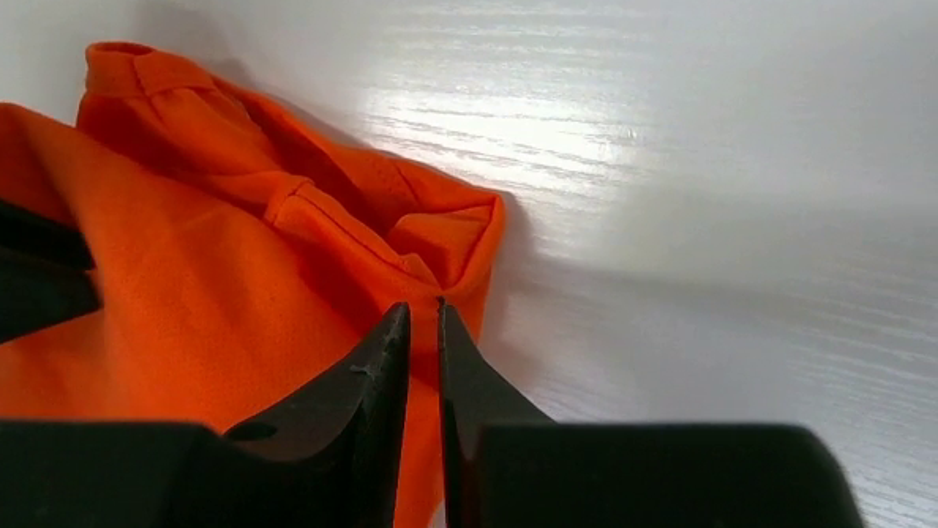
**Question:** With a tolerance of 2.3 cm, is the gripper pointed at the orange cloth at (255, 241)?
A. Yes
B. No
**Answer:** B

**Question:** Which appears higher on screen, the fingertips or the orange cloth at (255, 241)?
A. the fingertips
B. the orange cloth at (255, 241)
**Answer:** B

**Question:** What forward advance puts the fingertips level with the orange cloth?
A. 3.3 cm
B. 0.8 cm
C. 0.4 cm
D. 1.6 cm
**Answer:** A

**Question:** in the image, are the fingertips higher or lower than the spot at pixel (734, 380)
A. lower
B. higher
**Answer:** B

